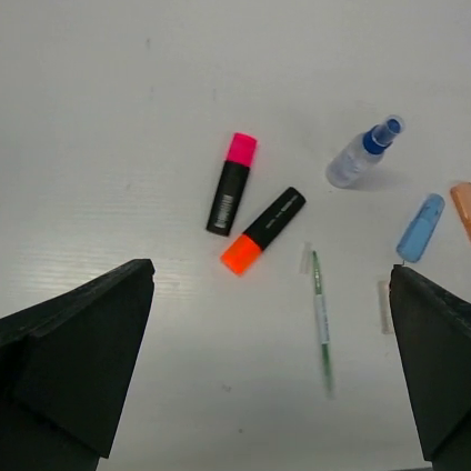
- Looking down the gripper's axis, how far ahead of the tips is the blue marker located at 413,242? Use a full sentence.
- Counting only the direction the gripper points, the blue marker located at 413,242 is ahead of the jaw tips by 7.8 in.
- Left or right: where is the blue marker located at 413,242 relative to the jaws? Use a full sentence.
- In the photo, the blue marker located at 413,242 is found to the right of the gripper.
